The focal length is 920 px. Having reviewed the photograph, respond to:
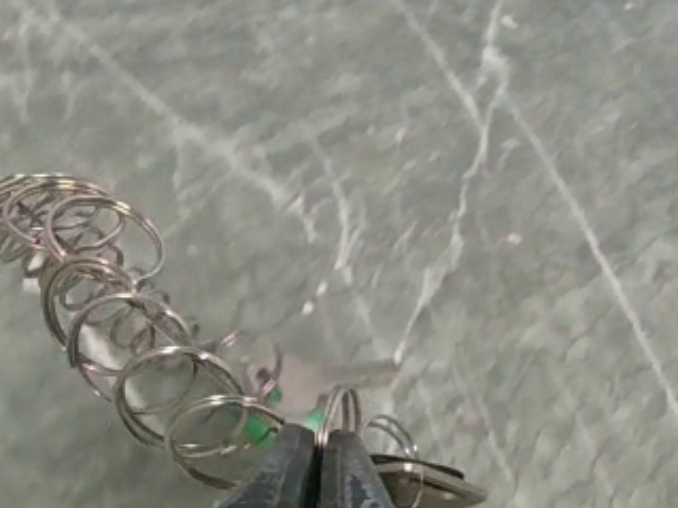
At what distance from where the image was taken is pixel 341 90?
400 mm

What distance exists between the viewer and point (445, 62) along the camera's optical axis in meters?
0.425

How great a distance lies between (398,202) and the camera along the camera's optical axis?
0.364 meters

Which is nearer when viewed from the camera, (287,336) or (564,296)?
(287,336)

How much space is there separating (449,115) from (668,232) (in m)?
0.105

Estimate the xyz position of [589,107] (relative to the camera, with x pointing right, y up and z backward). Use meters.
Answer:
(0.115, 0.067, -0.426)

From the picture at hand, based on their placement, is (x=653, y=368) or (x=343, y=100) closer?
(x=653, y=368)

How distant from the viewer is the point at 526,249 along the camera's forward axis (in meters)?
0.362

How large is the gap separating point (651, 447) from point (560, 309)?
6.2 cm

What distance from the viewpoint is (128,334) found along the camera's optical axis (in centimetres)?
30.2

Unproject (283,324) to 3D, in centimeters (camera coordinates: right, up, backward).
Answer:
(-1.9, -2.5, -31.7)

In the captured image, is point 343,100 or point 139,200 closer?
point 139,200

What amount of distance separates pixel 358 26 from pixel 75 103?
13.6 cm

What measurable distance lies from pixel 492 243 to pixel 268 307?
9.6 cm

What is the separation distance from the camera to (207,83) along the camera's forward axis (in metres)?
0.386

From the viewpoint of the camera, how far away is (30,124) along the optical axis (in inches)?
13.86

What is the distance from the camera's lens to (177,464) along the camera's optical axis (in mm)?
275

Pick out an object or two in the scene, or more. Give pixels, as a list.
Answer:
- keyring (111,313)
